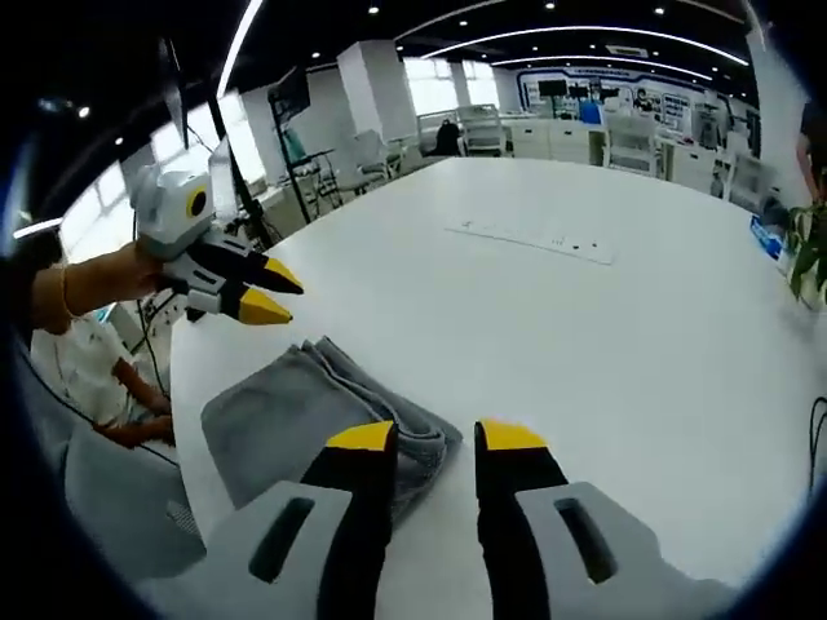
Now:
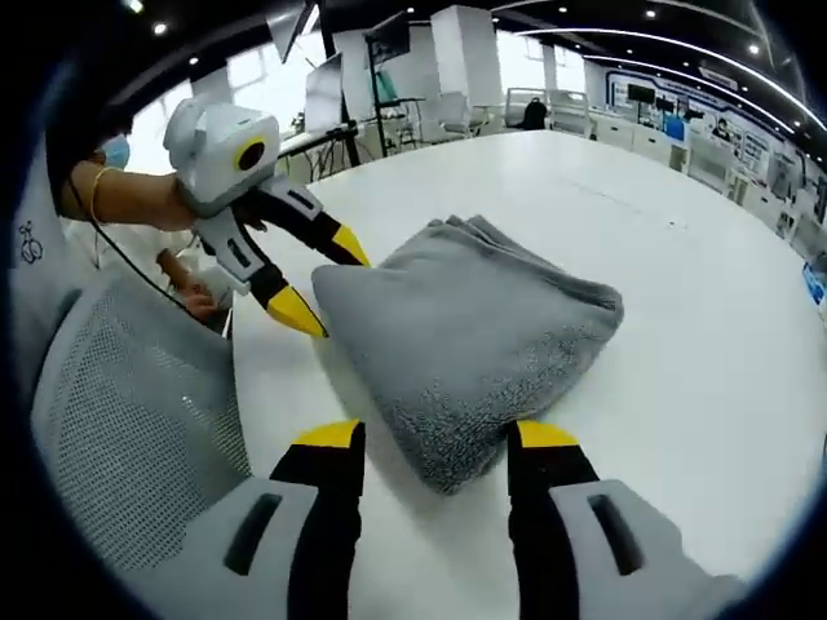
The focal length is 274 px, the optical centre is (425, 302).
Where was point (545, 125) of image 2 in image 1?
[459, 146]
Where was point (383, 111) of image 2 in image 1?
[296, 170]
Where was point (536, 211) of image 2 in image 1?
[408, 289]
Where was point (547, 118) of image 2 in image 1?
[460, 137]
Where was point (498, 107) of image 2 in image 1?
[412, 137]
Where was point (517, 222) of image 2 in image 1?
[384, 313]
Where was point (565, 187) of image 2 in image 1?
[448, 242]
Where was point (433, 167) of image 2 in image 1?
[324, 246]
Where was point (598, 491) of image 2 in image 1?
on the gripper
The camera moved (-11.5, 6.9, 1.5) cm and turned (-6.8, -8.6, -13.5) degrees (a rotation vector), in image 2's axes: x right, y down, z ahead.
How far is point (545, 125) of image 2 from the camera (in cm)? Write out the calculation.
In image 1: (459, 146)
Lens distortion: too large to triangulate
Estimated depth: about 206.7 cm
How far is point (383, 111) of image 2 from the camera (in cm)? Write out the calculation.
In image 1: (296, 170)
Lens distortion: too large to triangulate
Estimated depth: about 197.3 cm
